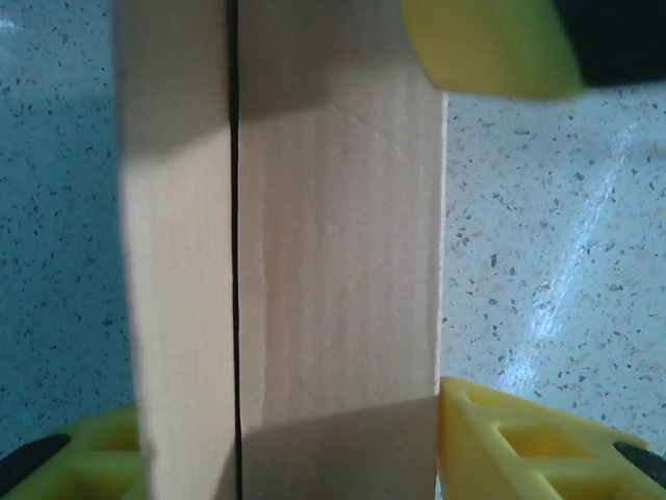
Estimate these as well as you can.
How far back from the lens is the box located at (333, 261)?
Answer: 7.0 cm
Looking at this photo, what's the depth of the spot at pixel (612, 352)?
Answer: 17.0 cm
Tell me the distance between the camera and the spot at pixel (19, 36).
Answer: 19.3 cm
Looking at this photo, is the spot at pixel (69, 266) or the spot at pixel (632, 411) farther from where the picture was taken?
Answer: the spot at pixel (69, 266)
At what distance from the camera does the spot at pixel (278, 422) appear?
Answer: 7.3 cm
